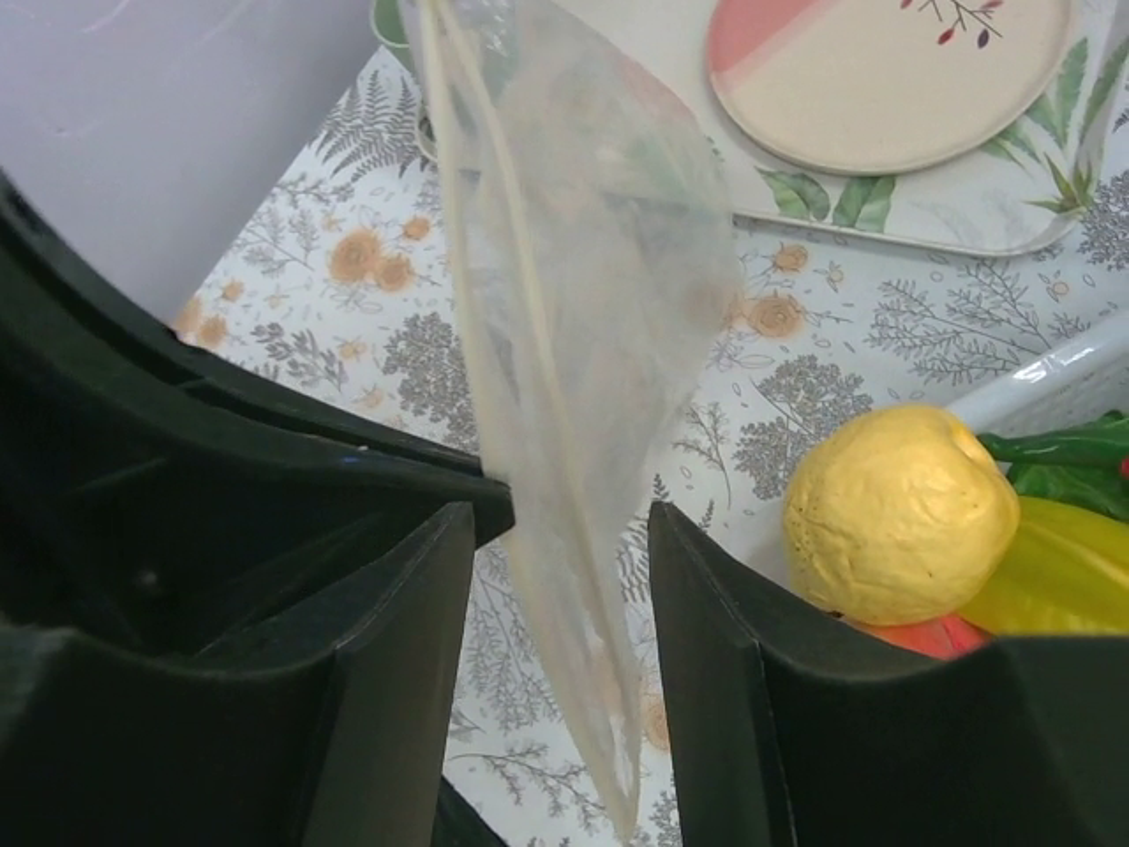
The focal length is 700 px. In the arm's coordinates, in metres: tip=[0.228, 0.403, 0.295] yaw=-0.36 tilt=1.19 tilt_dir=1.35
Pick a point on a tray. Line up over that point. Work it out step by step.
Tray: at (1009, 198)
Spot straight below the gripper: (718, 594)
Error right in the picture: about 0.181 m
Error up in the picture: about 0.218 m
Picture right, in the arm's axes = (cos(yaw), sin(yaw)) = (cos(-0.36), sin(-0.36)) = (0.936, -0.352)
Picture up, in the arm's axes = (-sin(yaw), cos(yaw)) = (0.352, 0.936)
Move = error right * picture right + error up * picture up = 0.181 * (0.936, -0.352) + 0.218 * (0.352, 0.936) = (0.246, 0.140) m
New position = tip + move = (0.228, 0.403) + (0.246, 0.140) = (0.474, 0.543) m
Distance to move = sqrt(0.246^2 + 0.140^2) = 0.283 m
Lined up before moving (within 0.02 m)? 0.283 >= 0.02, so no
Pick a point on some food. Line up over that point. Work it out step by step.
Food: at (900, 507)
Spot straight below the gripper: (718, 594)
Error right in the picture: about 0.080 m
Error up in the picture: about 0.015 m
Picture right, in the arm's axes = (cos(yaw), sin(yaw)) = (cos(-0.36), sin(-0.36)) = (0.936, -0.352)
Picture up, in the arm's axes = (-sin(yaw), cos(yaw)) = (0.352, 0.936)
Move = error right * picture right + error up * picture up = 0.080 * (0.936, -0.352) + 0.015 * (0.352, 0.936) = (0.080, -0.014) m
New position = tip + move = (0.228, 0.403) + (0.080, -0.014) = (0.308, 0.389) m
Distance to move = sqrt(0.080^2 + (-0.014)^2) = 0.081 m
Lined up before moving (within 0.02 m)? 0.081 >= 0.02, so no
